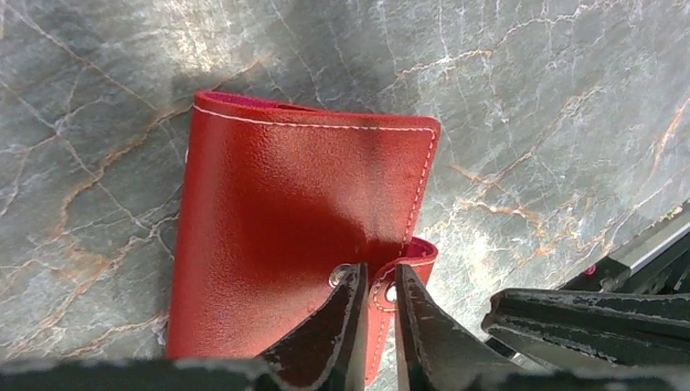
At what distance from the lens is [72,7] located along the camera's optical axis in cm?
10.1

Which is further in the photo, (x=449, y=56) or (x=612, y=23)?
(x=612, y=23)

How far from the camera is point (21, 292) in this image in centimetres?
11.9

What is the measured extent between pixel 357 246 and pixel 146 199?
2.34 inches

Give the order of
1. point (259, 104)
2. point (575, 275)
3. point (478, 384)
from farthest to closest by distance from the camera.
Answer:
point (575, 275)
point (259, 104)
point (478, 384)

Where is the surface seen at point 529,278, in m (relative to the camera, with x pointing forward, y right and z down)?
(0.249, 0.100, 0.045)

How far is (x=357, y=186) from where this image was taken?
0.443ft

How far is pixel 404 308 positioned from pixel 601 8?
158 mm

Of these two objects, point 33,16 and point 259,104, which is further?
point 259,104

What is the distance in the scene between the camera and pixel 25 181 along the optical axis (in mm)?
110

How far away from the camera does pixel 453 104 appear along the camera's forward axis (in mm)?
167

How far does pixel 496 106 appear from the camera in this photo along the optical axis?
179 mm

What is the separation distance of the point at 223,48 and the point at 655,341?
121 mm

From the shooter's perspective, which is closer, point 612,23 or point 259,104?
point 259,104

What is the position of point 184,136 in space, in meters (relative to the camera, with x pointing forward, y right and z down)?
(0.123, -0.039, -0.015)

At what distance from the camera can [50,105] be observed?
10.6 centimetres

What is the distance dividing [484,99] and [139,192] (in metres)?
0.119

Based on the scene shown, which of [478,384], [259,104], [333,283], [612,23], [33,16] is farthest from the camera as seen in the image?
[612,23]

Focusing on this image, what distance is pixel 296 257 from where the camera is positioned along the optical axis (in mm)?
137

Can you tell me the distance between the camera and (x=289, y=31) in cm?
12.6

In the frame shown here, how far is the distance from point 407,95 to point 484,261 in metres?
0.100

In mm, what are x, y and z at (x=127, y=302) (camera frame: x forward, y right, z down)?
(134, -59, 29)
